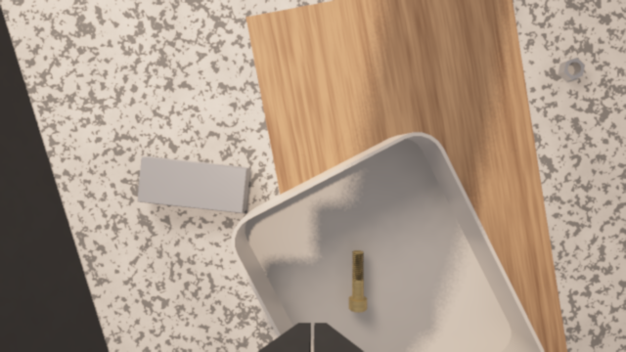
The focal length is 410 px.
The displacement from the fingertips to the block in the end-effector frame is 9.8 centimetres to the left, 3.7 centimetres up and 20.4 centimetres forward.
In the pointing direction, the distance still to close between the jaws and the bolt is 21.4 centimetres.
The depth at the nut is 34.2 centimetres.
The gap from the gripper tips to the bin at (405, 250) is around 24.0 centimetres.
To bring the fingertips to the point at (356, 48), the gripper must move 3.3 centimetres to the right, 15.0 centimetres up and 22.5 centimetres forward.
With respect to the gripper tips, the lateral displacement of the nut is 21.8 centimetres to the right.
